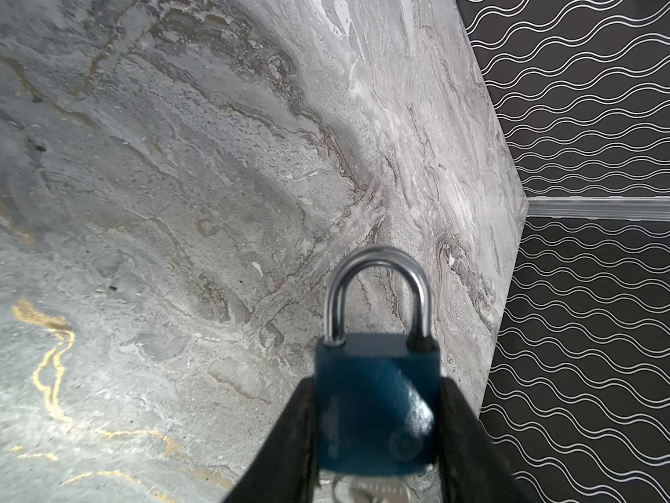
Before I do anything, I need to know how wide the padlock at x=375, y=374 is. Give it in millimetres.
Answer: 36 mm
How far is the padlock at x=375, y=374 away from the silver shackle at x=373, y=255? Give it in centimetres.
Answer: 3.1 cm
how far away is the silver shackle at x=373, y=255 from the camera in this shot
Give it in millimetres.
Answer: 87 mm
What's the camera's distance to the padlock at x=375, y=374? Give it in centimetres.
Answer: 8.2 cm
